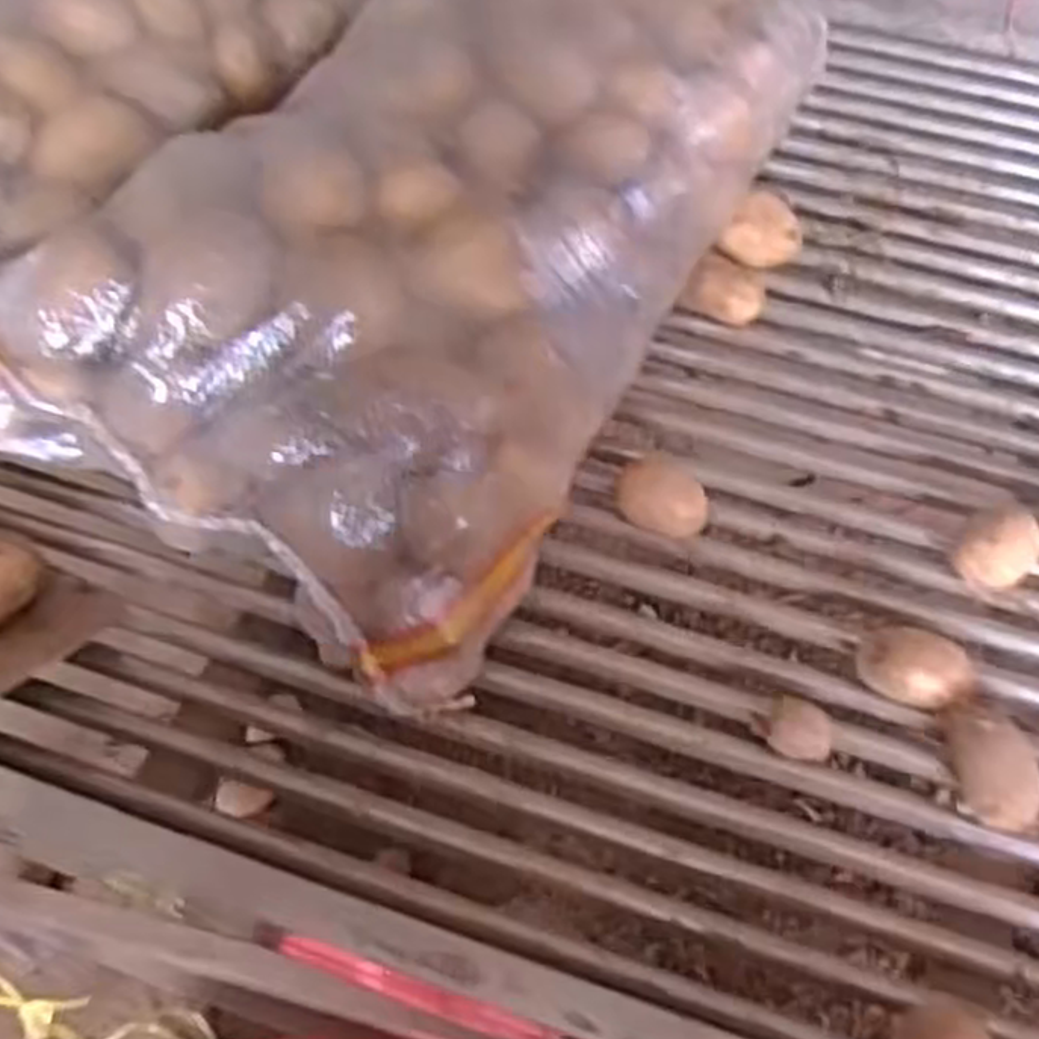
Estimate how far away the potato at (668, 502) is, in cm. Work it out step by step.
Opposite edges: (614, 500), (709, 500)
Real size ≈ 6.3 cm
Size in the image = 709 - 614 = 95 px
Focal length ≈ 1120 px
Depth = focal length * real size / size in the image = 1120 * 6.3 / 95 = 74.3 cm
